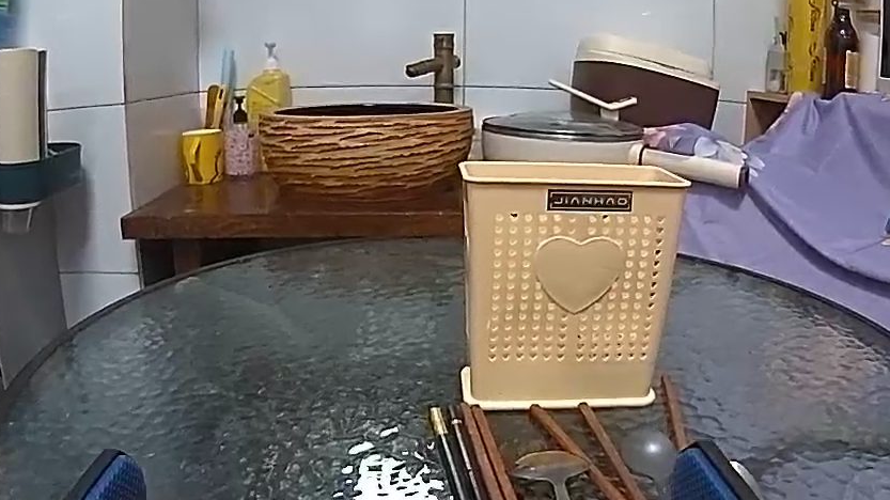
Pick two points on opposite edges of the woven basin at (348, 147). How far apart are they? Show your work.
Actual size ≈ 35.5 cm
Edge pixels: (261, 150), (469, 150)
Size in pixels = 469 - 261 = 208 px
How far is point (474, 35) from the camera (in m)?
1.382
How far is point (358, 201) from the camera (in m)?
1.065
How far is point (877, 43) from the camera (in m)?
1.010
